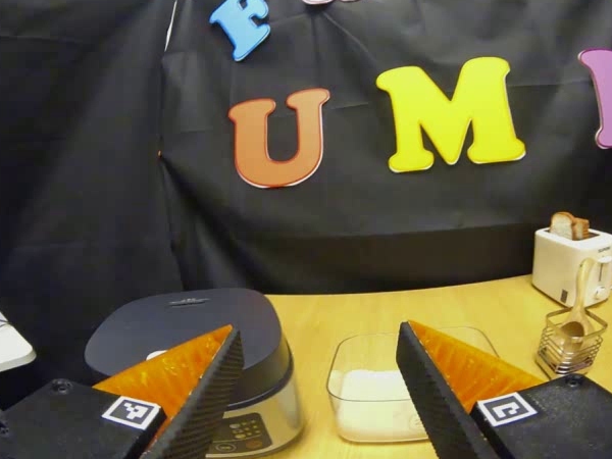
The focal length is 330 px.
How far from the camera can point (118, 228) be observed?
2.898 feet

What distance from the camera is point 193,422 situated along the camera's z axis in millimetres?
78

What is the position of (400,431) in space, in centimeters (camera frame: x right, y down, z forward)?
(9.2, 24.6, 26.8)

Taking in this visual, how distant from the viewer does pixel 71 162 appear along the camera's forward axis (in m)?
0.750

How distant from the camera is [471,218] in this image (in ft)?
2.246

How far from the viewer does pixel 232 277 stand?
0.972 metres

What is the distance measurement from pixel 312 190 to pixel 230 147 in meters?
0.295

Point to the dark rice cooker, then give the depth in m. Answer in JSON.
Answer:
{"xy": [261, 344], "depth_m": 0.274}

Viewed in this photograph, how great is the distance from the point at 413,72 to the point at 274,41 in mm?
449

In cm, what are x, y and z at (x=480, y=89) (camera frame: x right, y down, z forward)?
(39.3, -34.8, 58.2)

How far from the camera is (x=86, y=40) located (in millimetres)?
678

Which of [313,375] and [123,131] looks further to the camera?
[123,131]

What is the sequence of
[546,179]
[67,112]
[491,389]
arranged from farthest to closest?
[67,112] → [546,179] → [491,389]

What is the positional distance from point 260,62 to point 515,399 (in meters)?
1.019

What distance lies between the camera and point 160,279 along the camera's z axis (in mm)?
987

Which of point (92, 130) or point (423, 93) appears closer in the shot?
point (423, 93)

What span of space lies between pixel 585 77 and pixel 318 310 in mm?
906

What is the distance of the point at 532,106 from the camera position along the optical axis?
53.8 cm
